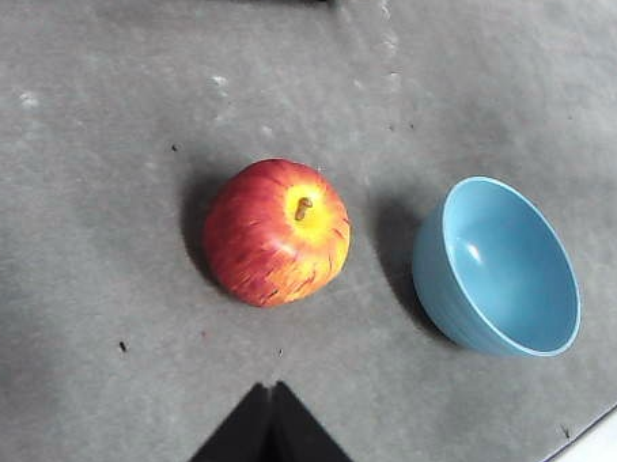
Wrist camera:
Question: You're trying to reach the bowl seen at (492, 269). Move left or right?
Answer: right

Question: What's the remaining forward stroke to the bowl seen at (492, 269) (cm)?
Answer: Still 31.6 centimeters.

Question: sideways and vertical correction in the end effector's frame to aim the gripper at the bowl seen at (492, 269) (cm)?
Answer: The in-plane displacement from the gripper axis to the bowl seen at (492, 269) amounts to 16.1 centimeters to the right and 10.1 centimeters down.

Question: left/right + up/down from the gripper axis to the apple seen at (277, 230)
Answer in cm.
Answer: Move 0.2 centimeters to the right and 2.3 centimeters down.

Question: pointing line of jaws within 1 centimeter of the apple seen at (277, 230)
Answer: no

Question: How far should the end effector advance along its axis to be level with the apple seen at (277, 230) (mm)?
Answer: 176 millimeters more.

